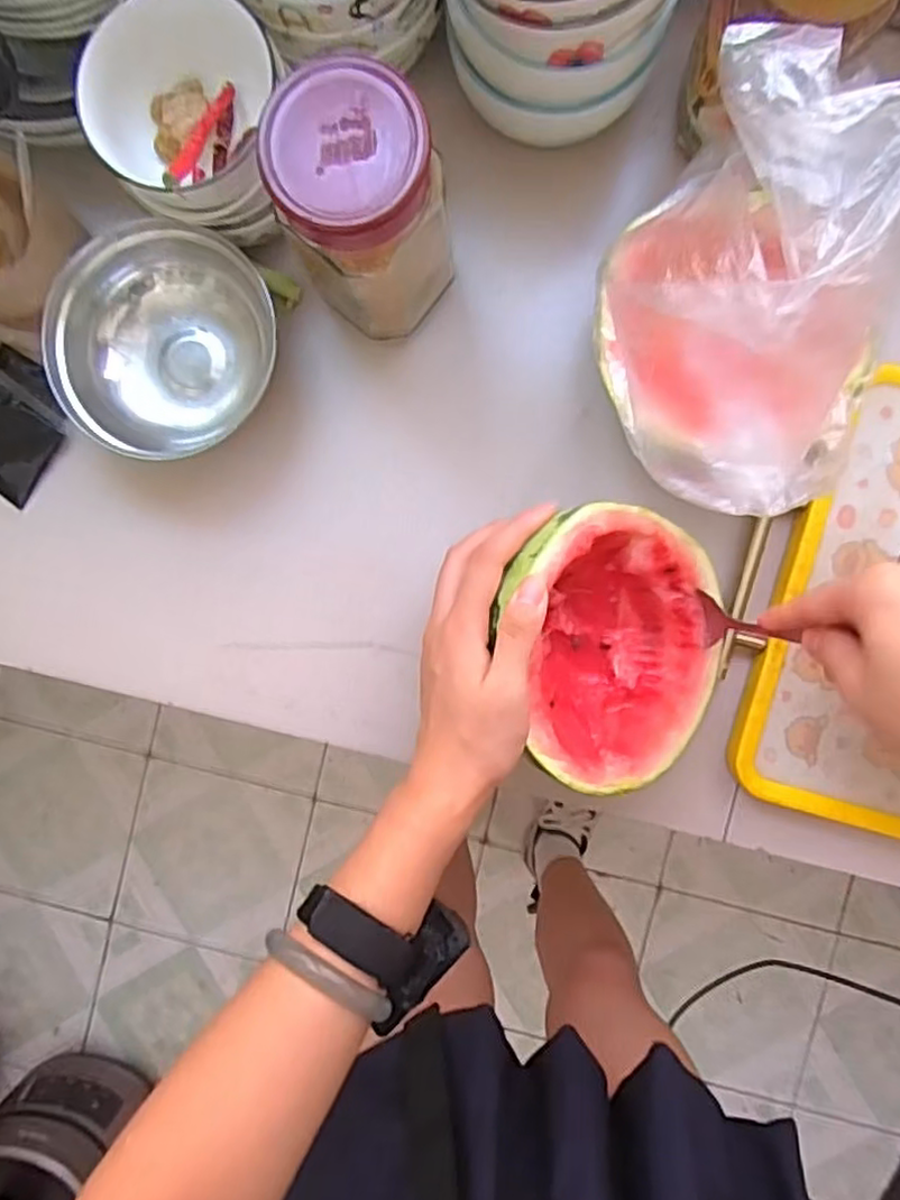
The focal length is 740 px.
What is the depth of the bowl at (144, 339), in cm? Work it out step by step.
Edges: (154, 218), (154, 461)
Real size ≈ 15.9 cm
Size in the image = 461 - 218 = 243 px
Distance from the camera = focal length × real size / size in the image = 740 × 15.9 / 243 = 48.4 cm
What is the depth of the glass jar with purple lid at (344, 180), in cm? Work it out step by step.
Edges: (314, 61), (406, 336)
Real size ≈ 16.5 cm
Size in the image = √((406 - 314)² + (336 - 61)²) = 290 px
Distance from the camera = focal length × real size / size in the image = 740 × 16.5 / 290 = 42.1 cm
